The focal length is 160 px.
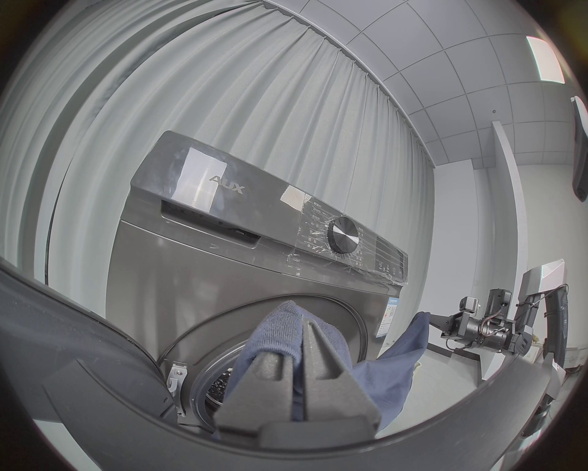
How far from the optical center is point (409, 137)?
165.0 cm

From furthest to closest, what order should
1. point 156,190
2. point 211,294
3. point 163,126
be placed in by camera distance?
1. point 163,126
2. point 211,294
3. point 156,190

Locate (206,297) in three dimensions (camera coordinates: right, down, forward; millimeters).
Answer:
(-104, 75, 168)

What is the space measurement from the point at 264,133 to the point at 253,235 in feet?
2.515

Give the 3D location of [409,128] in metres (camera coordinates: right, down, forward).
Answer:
(1.666, -1.519, 1.700)

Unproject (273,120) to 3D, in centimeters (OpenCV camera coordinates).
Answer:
(-10.9, -63.0, 76.4)

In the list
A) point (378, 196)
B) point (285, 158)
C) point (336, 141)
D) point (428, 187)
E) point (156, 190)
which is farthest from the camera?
point (428, 187)

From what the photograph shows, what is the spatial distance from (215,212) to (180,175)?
0.058 metres

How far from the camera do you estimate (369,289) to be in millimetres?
299

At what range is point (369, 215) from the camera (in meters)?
1.122

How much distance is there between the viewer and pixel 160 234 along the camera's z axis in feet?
0.472

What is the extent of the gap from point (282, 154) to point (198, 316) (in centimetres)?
85.3

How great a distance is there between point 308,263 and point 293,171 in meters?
0.720

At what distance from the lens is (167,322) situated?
146 mm

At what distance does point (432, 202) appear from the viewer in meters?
2.018

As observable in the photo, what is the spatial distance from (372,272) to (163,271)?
0.333 metres

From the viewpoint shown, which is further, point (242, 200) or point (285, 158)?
point (285, 158)

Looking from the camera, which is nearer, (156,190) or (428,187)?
(156,190)

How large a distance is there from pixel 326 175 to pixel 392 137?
1.178m

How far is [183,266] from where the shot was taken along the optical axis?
6.15 inches

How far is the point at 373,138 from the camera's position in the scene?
46.97 inches

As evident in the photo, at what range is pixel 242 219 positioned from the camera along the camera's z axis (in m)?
0.177

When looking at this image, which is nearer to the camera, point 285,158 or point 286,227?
point 286,227
